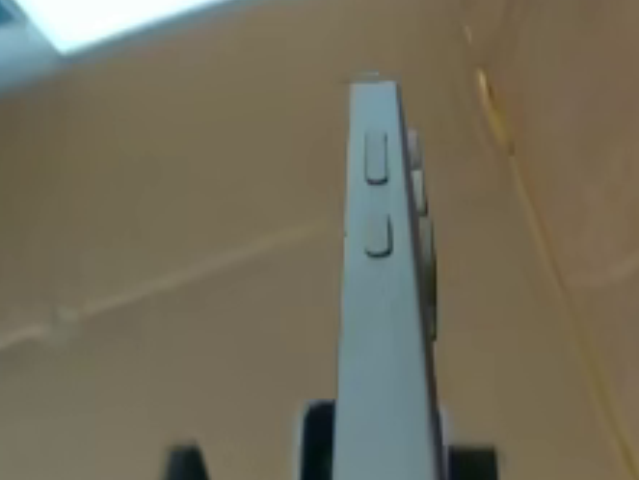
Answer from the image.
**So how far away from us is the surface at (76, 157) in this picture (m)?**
0.83

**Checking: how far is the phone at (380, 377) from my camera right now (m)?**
0.10

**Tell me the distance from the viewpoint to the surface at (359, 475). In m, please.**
0.09

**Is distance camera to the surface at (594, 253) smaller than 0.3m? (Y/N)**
N.

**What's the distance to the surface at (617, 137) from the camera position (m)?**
0.58

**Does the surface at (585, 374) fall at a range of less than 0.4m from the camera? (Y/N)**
N.

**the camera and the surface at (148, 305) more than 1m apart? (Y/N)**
N.

